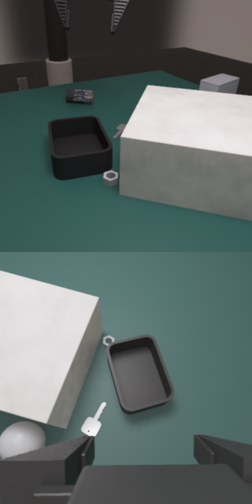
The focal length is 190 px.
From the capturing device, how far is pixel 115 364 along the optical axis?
1.106 feet

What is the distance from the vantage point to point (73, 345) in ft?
0.82

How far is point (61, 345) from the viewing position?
0.822 feet

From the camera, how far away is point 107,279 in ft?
1.32

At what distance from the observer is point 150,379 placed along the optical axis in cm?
33.0

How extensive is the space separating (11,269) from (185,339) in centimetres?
38.5

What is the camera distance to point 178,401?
0.32 metres

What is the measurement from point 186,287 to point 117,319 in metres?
0.17

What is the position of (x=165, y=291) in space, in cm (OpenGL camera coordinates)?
(8.4, 18.2, -39.8)

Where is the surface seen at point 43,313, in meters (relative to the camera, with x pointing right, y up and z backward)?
(-0.114, 0.089, -0.265)

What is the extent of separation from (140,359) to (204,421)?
15.2 centimetres

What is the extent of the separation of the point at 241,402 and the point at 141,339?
20.7 cm

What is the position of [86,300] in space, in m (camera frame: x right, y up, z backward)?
(-0.057, 0.112, -0.275)

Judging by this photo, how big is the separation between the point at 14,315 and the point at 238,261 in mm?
489

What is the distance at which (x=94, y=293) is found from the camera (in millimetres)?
389

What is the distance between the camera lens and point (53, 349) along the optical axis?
24.8 cm

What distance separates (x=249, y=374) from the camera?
1.131ft
